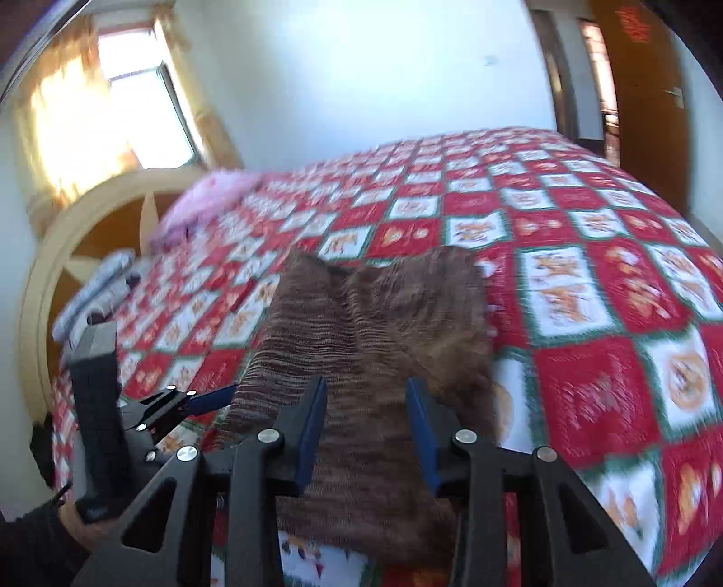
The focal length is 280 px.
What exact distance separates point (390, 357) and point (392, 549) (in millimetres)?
132

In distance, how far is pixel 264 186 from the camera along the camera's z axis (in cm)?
129.9

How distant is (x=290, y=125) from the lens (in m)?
1.813

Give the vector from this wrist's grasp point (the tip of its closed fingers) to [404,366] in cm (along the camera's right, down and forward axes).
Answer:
(2.7, 0.2, 6.1)

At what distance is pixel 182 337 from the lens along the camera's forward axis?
37.2cm

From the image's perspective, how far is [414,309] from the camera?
0.746ft

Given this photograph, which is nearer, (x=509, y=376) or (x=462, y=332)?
(x=509, y=376)

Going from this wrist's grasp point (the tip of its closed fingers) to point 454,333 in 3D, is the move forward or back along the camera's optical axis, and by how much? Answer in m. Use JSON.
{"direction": "forward", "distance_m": 0.064}

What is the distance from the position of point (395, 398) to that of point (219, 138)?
2.113m

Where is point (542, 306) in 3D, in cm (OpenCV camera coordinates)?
(15.2, -0.4, 20.2)

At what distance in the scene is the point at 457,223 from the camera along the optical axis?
0.348 meters

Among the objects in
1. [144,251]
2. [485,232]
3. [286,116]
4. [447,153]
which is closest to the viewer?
[485,232]

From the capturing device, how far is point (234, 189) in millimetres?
1199

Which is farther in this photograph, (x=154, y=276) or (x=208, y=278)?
(x=154, y=276)

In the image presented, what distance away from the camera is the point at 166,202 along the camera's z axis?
1.220 metres

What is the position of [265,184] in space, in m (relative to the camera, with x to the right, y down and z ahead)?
(-0.536, -0.695, 1.339)

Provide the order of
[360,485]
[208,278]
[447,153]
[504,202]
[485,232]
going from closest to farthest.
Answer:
[360,485], [485,232], [504,202], [208,278], [447,153]

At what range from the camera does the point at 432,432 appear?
7.8cm

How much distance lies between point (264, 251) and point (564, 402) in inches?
20.78

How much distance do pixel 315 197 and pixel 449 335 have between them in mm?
621

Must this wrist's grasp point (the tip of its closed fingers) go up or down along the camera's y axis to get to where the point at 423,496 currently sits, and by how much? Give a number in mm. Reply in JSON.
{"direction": "down", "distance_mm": 64}

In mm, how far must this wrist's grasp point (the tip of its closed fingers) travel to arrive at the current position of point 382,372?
65

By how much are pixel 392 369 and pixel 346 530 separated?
0.113 metres

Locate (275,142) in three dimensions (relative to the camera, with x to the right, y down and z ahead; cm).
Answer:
(-73.4, -140.1, 192.4)

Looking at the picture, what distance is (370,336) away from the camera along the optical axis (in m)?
0.223

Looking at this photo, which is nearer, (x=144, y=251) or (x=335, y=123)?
(x=144, y=251)

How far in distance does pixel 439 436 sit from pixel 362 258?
0.295 metres
